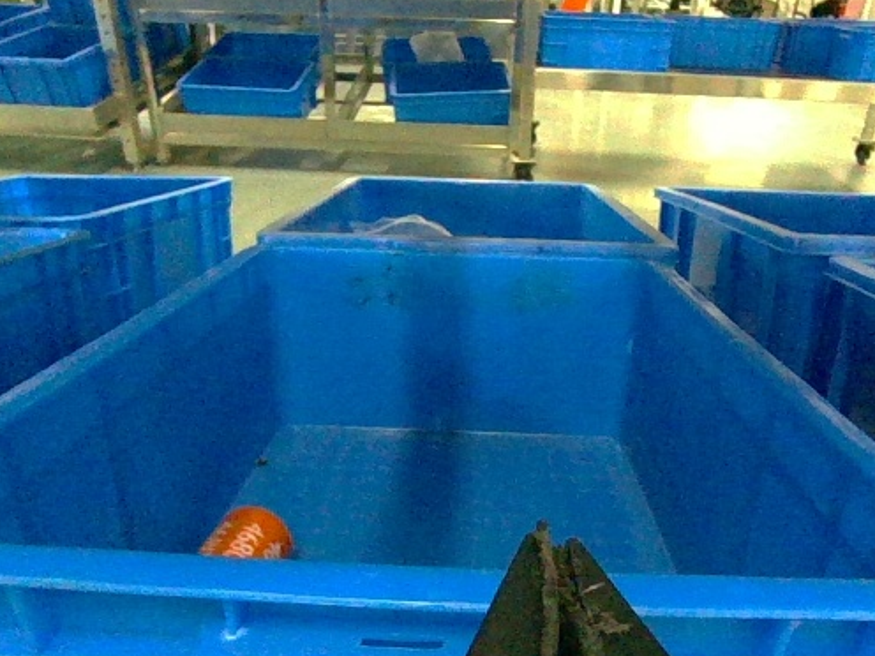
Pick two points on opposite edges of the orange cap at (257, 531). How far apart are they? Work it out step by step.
Physical size ~ 4.4 cm
Edge pixels: (214, 531), (290, 531)
Apparent size = 290 - 214 = 76 px
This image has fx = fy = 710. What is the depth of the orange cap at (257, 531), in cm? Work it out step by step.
Depth = focal length * physical size / apparent size = 710 * 4.4 / 76 = 41.1 cm
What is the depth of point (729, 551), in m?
0.35
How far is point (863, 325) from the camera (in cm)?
52.3
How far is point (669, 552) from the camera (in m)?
0.45
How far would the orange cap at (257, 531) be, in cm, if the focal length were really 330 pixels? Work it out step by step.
Depth = focal length * physical size / apparent size = 330 * 4.4 / 76 = 19.1 cm
